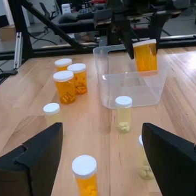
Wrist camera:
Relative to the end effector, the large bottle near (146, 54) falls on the right.
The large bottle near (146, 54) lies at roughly 0.341 metres from the camera.
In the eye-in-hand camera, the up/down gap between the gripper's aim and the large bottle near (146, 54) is 0.015 metres up.
